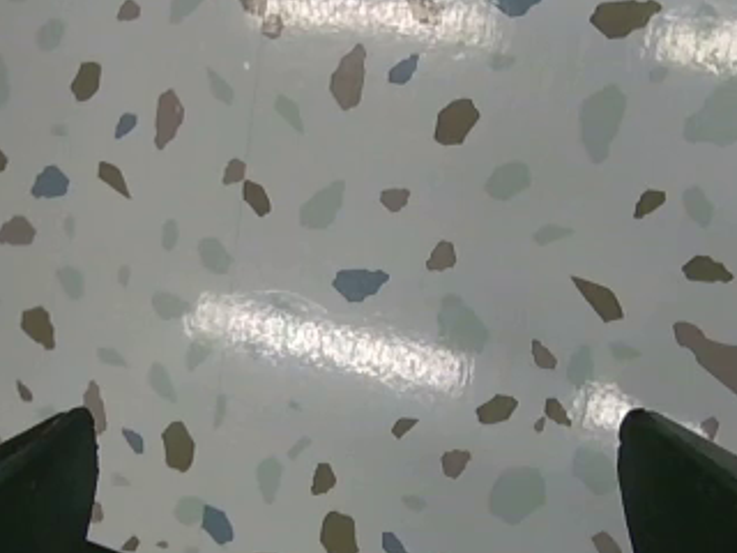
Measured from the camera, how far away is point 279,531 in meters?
0.319

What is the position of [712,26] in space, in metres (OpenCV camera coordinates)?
(0.095, -0.069, 0.253)

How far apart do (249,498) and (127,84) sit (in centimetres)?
15.7

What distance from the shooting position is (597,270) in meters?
0.270

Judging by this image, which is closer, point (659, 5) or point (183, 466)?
point (659, 5)

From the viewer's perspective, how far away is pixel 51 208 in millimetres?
351

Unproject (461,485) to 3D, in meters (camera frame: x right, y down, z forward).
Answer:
(0.030, 0.068, 0.291)

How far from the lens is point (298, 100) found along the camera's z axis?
306 millimetres

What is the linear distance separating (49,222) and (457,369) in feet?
0.564

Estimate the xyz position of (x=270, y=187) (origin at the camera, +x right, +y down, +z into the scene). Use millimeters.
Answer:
(-33, -30, 312)

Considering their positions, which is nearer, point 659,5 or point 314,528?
point 659,5

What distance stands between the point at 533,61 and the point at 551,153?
0.092 feet

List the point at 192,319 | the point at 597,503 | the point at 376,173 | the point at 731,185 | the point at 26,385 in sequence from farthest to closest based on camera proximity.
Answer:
the point at 26,385 → the point at 192,319 → the point at 376,173 → the point at 597,503 → the point at 731,185

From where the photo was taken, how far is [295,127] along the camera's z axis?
306 millimetres

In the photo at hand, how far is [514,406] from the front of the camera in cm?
28.2

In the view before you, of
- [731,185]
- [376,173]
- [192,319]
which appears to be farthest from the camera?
[192,319]

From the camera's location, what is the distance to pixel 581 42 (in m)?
0.268

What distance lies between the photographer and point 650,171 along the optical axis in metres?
0.262

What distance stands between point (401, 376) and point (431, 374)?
0.034ft

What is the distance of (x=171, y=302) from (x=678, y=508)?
240mm

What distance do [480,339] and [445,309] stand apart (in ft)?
0.048

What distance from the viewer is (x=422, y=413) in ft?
0.967

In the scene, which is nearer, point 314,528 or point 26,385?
point 314,528
